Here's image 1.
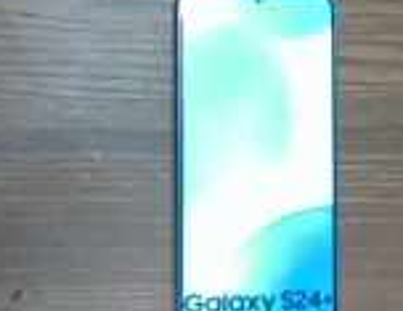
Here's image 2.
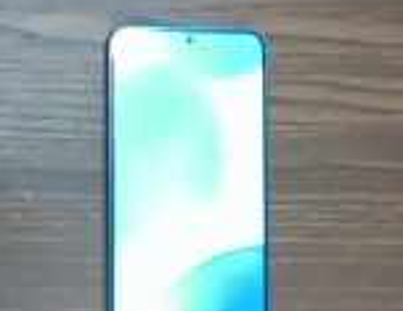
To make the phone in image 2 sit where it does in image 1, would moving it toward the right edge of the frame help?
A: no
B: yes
B
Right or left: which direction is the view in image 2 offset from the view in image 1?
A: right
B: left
A
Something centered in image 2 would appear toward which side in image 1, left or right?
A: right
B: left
A
